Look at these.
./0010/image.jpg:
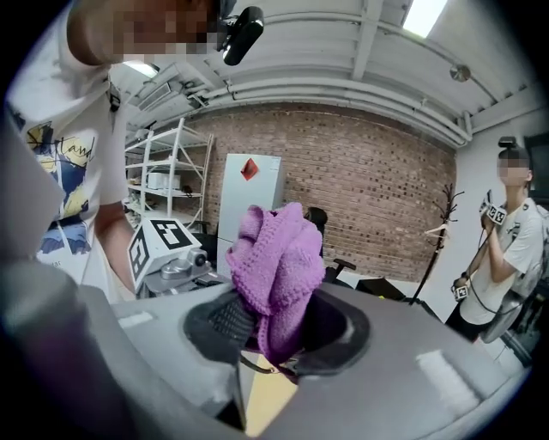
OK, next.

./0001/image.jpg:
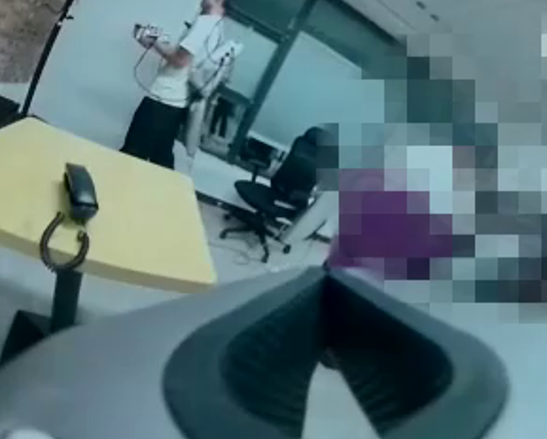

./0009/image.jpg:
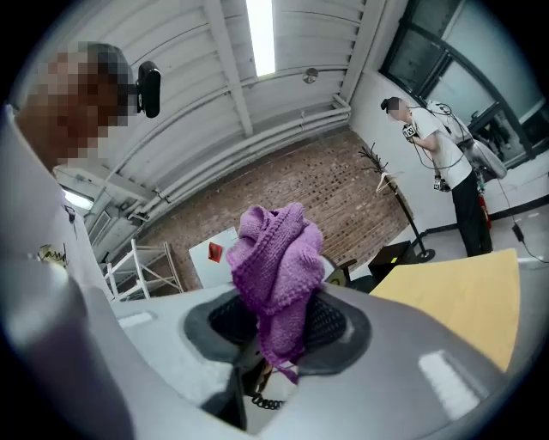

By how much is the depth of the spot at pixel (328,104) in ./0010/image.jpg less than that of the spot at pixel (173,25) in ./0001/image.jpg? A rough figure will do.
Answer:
0.8 m.
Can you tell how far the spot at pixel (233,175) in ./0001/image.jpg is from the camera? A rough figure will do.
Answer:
About 3.2 m.
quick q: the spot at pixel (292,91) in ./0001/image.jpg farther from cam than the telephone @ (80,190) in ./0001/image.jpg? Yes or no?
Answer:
Yes.
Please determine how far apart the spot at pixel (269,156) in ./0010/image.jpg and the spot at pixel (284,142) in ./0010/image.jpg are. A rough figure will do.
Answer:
About 0.7 m.
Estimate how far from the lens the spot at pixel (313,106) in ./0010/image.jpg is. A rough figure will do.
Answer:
About 1.4 m.
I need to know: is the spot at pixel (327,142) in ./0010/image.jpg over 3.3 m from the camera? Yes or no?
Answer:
No.
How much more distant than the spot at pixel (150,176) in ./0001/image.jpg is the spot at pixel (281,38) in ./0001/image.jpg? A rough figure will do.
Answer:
About 1.6 m.
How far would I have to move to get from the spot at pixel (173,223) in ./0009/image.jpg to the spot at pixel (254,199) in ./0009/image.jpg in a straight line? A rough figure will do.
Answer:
About 1.4 m.
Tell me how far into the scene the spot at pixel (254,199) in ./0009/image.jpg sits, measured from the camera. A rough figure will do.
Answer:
About 1.8 m.
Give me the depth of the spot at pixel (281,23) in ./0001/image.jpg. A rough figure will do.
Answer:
About 2.5 m.
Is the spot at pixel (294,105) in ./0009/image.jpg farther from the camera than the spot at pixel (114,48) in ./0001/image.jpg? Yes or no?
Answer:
No.
